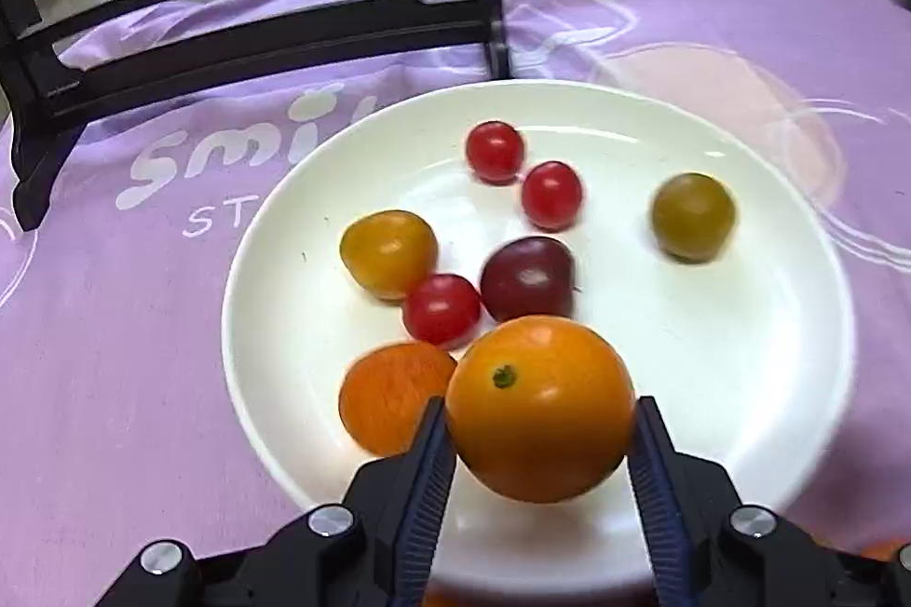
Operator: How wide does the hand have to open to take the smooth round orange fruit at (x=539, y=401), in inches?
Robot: Side to side, the width of the smooth round orange fruit at (x=539, y=401) is about 1.5 in.
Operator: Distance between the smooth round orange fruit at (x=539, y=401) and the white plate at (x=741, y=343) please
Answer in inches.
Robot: The distance from the smooth round orange fruit at (x=539, y=401) to the white plate at (x=741, y=343) is 5.9 in.
